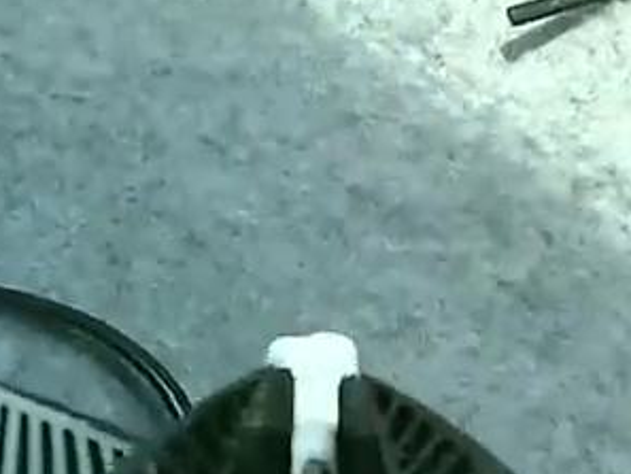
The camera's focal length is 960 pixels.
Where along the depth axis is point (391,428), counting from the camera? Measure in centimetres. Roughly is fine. 12 cm
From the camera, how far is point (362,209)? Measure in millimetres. 236 mm
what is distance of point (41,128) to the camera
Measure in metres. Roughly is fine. 0.25 m
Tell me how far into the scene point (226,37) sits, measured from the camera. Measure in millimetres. 250 mm
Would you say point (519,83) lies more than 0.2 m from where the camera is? Yes
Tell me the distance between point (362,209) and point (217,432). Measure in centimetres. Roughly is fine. 13 cm
